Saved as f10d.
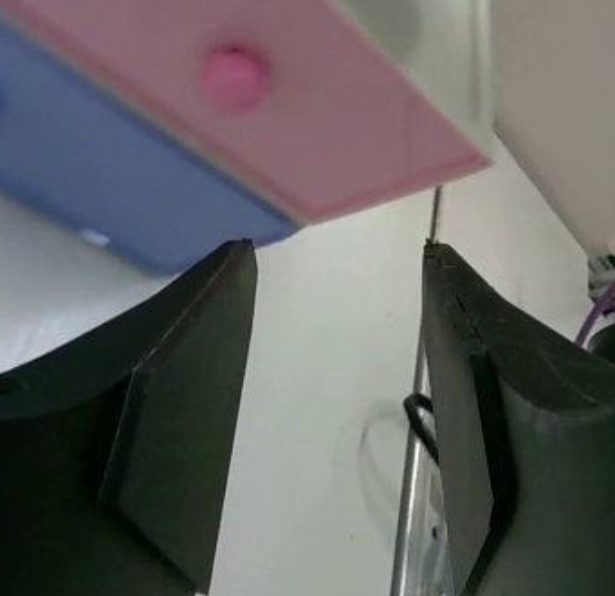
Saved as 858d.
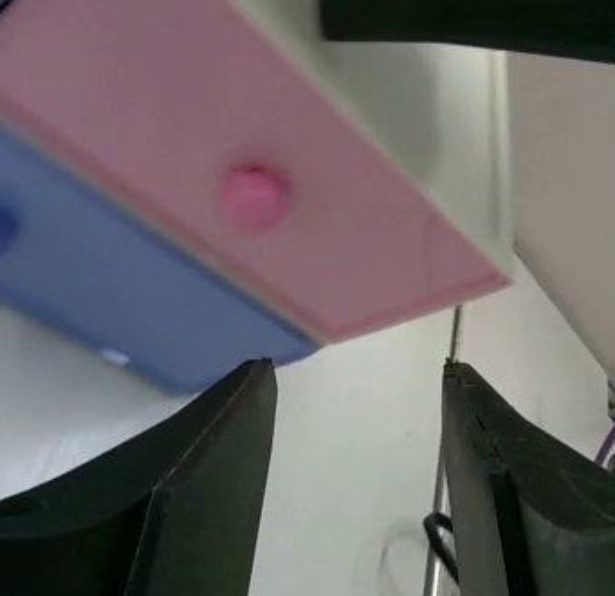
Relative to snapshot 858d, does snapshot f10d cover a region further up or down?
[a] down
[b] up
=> a
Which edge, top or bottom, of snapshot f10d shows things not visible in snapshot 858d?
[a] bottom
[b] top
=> a
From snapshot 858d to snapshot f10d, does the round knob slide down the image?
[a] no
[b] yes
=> a
